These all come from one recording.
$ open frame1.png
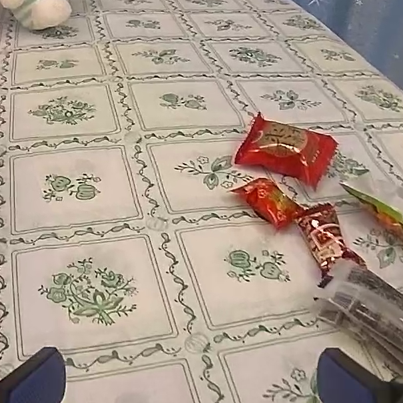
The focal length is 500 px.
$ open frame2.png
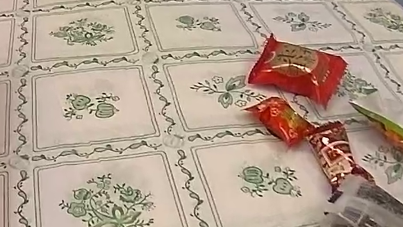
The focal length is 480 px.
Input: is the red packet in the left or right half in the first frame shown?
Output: right
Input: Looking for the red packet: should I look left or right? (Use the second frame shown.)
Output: right
